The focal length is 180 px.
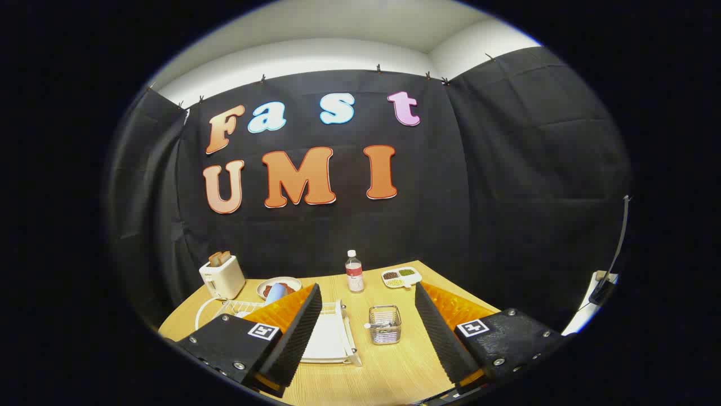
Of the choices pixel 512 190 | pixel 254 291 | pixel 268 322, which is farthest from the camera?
pixel 512 190

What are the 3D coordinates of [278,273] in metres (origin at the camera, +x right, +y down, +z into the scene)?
(-0.449, 0.373, 0.825)

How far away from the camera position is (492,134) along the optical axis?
728mm

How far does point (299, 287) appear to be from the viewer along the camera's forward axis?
64.4 centimetres

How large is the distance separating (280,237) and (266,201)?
0.700 ft

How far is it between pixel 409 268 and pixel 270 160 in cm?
87.5

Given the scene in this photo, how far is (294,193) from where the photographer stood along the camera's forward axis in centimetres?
82.4

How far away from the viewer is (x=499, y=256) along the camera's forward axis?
2.473 feet

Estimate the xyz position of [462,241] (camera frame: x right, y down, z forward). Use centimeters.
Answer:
(55.4, 20.3, 93.7)

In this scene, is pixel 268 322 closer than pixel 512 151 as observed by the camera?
Yes

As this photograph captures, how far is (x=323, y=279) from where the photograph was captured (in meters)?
0.758

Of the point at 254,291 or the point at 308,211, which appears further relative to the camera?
the point at 308,211

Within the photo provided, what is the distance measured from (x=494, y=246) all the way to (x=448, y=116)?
90.5 centimetres

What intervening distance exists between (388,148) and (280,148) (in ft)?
1.799

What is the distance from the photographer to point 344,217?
0.871 metres

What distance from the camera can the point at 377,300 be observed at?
0.565 meters

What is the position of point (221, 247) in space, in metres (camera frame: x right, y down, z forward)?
(-0.791, 0.231, 0.767)

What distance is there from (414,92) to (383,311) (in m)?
1.277

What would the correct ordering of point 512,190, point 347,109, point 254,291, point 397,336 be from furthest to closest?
point 347,109
point 512,190
point 254,291
point 397,336

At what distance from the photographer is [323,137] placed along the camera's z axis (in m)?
0.835

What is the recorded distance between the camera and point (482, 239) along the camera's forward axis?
86.0 centimetres

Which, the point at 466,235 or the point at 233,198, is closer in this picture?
the point at 233,198

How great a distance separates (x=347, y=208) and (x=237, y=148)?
71.0cm
